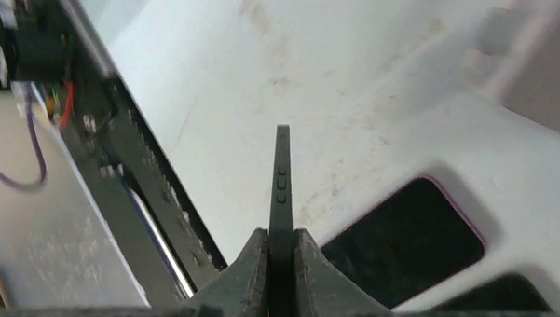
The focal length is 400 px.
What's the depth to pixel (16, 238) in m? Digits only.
0.591
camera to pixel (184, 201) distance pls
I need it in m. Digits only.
0.410
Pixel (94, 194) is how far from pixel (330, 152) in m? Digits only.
0.306
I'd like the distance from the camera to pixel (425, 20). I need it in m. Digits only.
0.270
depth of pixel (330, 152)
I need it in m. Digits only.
0.317
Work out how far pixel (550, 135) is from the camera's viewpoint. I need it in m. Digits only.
0.242
